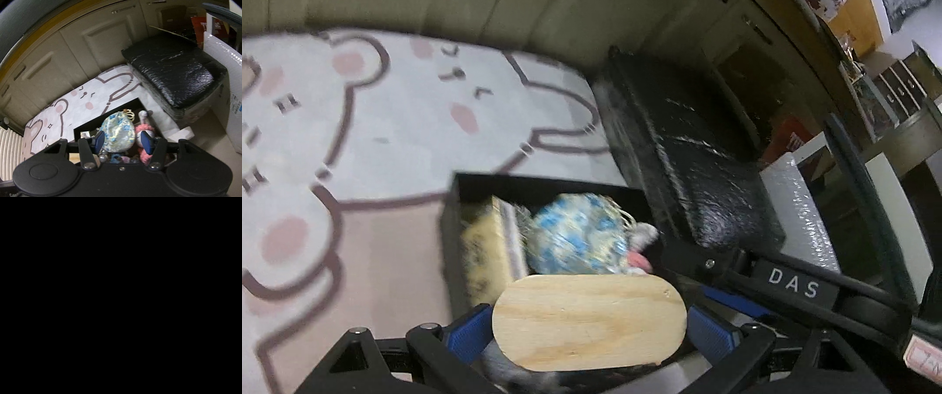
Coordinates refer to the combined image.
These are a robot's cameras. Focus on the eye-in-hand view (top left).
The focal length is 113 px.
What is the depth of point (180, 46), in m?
0.338
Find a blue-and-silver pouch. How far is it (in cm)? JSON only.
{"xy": [118, 134], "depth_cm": 23.8}
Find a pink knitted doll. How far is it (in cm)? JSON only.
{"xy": [144, 127], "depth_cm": 25.0}
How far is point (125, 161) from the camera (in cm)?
21.2
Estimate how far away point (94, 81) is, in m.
0.496
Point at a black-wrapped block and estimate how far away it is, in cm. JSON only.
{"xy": [173, 68], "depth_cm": 29.6}
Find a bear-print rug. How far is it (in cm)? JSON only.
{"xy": [68, 112], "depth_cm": 44.0}
